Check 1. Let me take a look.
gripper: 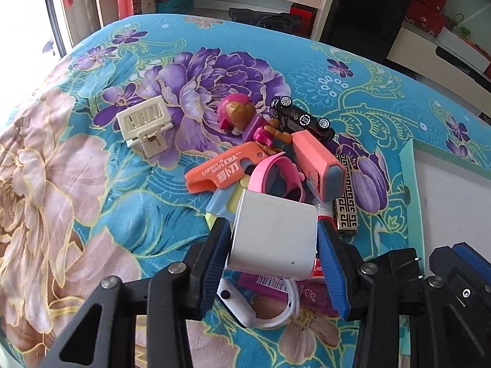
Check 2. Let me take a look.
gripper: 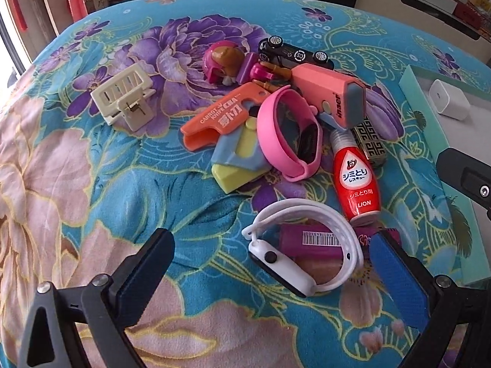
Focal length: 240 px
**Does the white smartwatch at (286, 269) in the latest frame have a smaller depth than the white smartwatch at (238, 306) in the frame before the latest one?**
Yes.

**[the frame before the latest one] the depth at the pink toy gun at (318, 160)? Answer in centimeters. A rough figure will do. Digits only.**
17

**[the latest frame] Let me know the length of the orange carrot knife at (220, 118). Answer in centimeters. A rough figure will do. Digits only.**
7

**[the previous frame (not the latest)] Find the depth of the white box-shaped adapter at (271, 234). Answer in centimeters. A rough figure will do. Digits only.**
11

